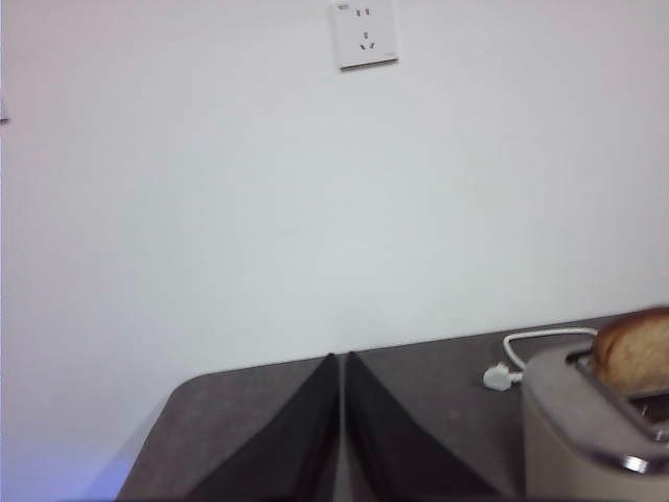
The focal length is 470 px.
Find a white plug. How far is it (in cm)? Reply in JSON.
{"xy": [498, 379], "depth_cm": 68.4}
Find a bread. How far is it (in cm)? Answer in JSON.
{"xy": [630, 347], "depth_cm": 39.2}
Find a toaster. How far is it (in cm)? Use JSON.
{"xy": [596, 441], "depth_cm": 32.7}
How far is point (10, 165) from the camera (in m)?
0.72
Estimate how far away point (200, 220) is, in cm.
75.3
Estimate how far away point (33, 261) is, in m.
0.75
